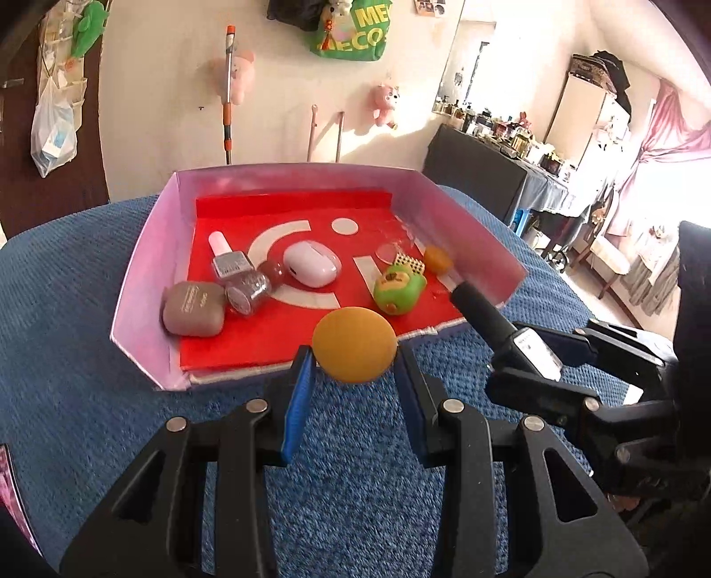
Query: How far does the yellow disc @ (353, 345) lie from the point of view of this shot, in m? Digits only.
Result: 0.116
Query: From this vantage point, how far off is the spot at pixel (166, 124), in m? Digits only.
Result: 0.866
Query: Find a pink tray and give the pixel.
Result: (145, 284)
